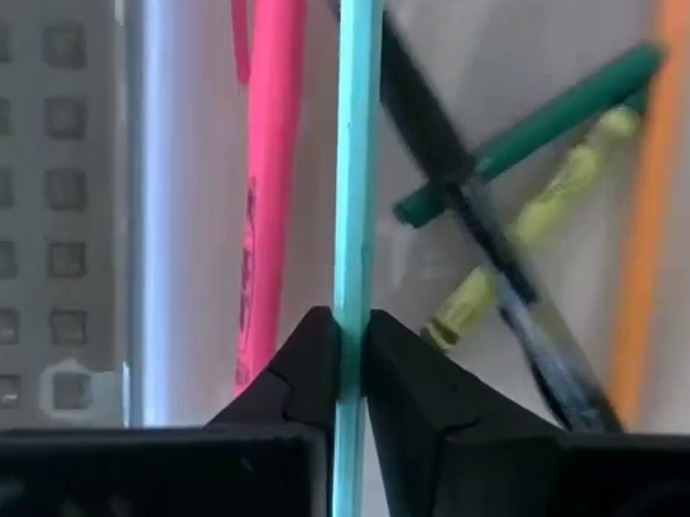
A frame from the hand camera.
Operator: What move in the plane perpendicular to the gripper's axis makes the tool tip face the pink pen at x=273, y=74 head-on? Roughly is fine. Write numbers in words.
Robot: Two centimetres left, six centimetres up.
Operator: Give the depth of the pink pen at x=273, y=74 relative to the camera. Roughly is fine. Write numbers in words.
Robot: Eleven centimetres.
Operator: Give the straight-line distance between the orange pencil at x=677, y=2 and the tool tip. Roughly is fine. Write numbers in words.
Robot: Eleven centimetres.
